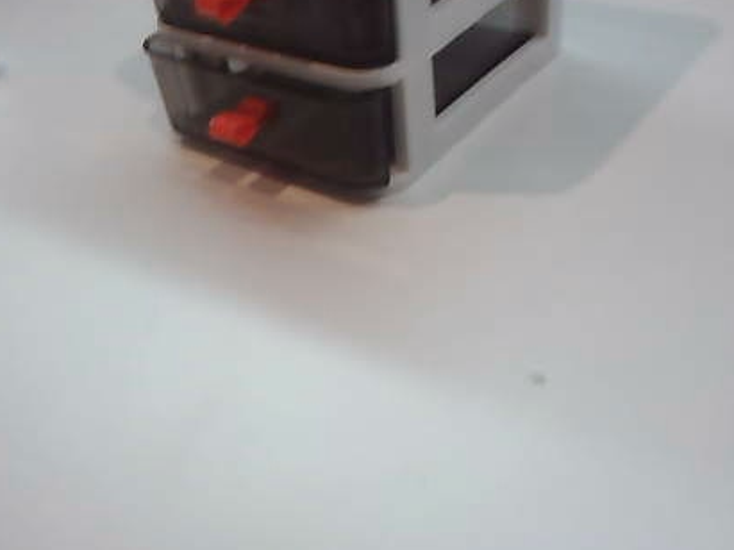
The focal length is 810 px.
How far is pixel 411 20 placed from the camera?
0.977 ft

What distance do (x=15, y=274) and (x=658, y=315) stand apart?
0.815ft

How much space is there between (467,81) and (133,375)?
0.20m

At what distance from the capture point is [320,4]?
299 mm

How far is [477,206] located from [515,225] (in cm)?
2.0

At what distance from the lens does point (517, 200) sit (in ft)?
1.10

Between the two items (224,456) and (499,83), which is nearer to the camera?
(224,456)

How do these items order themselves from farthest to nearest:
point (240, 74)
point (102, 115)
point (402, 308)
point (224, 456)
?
point (102, 115), point (240, 74), point (402, 308), point (224, 456)

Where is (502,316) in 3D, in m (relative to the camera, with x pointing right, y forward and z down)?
(0.048, 0.284, 0.015)

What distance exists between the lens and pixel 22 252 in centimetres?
34.2

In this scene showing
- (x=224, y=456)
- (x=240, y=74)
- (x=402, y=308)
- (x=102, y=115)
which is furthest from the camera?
(x=102, y=115)

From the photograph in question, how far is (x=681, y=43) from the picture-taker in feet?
1.41

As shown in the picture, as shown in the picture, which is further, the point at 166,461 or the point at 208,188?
the point at 208,188

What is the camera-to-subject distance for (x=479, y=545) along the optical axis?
0.713 feet

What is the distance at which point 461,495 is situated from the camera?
23.0 centimetres

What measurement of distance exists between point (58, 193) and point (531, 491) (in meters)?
0.26

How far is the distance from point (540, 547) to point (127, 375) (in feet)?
0.49

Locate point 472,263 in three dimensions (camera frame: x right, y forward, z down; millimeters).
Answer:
(40, 309, -4)

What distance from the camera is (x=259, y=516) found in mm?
230

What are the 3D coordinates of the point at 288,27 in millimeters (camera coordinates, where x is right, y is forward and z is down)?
(-31, 317, -96)

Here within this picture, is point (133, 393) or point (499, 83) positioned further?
point (499, 83)

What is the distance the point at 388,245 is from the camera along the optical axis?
321mm

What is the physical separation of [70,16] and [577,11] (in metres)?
0.33
